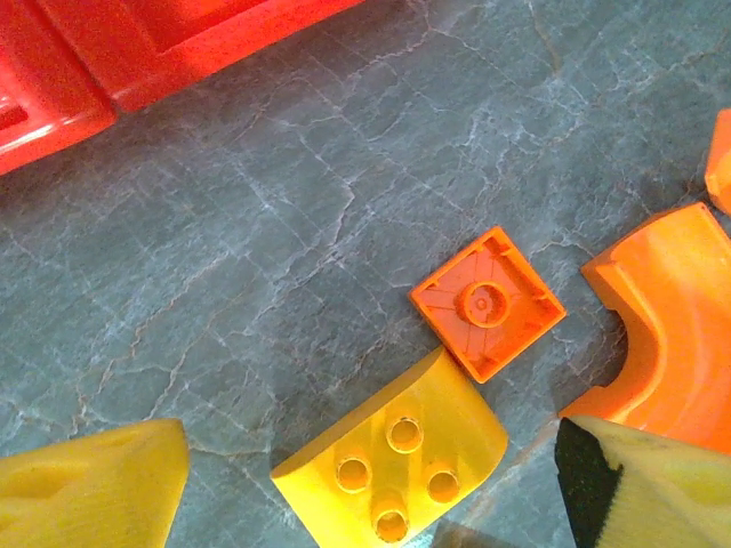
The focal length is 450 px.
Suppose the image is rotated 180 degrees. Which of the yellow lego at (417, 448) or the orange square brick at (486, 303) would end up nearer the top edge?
the yellow lego

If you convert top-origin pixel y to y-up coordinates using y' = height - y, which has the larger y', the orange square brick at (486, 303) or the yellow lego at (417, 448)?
the orange square brick

